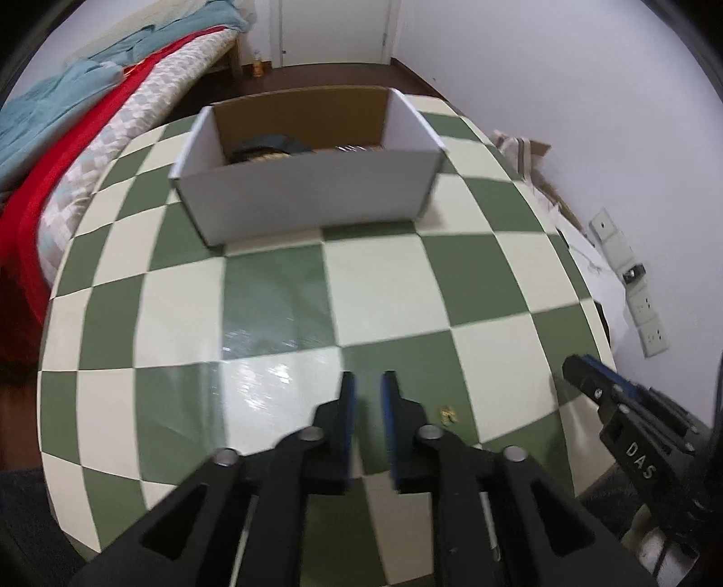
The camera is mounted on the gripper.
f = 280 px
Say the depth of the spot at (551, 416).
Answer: 6.2 inches
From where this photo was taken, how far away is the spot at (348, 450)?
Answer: 3.0 inches
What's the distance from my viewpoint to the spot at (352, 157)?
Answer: 5.9 inches
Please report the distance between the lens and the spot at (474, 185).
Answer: 9.9 inches
